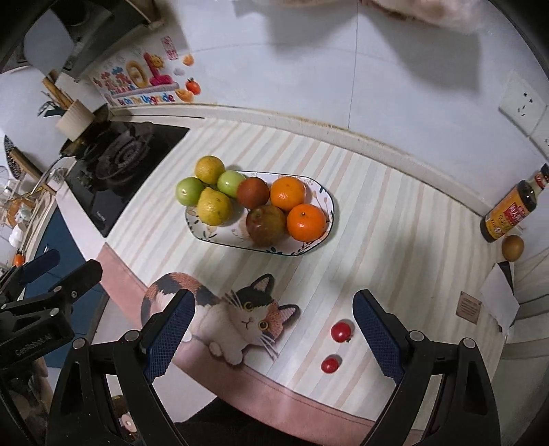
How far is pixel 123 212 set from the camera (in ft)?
1.482

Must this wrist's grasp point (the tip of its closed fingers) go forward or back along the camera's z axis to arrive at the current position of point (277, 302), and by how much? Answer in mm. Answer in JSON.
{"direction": "forward", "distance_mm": 192}

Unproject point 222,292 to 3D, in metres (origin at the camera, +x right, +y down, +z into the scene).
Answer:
(-0.083, 0.099, 0.338)

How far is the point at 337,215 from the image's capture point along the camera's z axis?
36.8 cm

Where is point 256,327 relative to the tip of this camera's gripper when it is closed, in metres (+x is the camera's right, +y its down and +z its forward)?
(-0.027, 0.110, 0.179)

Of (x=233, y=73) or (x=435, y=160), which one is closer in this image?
(x=435, y=160)

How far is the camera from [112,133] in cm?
65.3

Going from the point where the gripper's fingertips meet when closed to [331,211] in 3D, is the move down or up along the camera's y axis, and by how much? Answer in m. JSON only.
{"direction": "up", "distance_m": 0.072}

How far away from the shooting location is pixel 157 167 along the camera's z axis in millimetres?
496

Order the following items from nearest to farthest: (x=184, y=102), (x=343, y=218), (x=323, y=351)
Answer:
(x=323, y=351), (x=343, y=218), (x=184, y=102)

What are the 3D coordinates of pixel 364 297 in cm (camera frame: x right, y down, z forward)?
(4.8, 3.4, 10.0)

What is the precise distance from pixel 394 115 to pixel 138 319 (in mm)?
626

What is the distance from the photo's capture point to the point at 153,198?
45.1cm

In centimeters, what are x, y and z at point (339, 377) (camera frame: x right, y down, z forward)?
(10.1, 21.9, 25.6)

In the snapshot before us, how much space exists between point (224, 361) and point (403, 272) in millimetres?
331

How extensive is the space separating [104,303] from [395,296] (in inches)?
67.15

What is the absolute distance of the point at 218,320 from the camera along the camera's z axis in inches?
12.58

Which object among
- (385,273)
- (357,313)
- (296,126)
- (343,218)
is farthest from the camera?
(296,126)

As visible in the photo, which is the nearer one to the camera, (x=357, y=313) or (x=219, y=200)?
(x=357, y=313)

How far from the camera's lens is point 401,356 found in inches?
2.36

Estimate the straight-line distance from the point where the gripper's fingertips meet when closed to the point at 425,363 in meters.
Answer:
0.096

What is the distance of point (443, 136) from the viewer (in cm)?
26.6

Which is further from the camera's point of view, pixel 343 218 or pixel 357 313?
pixel 343 218

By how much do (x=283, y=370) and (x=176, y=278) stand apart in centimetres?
24.6

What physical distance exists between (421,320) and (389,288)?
0.087 m

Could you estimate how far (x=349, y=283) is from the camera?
0.317m

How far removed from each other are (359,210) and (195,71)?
0.526 meters
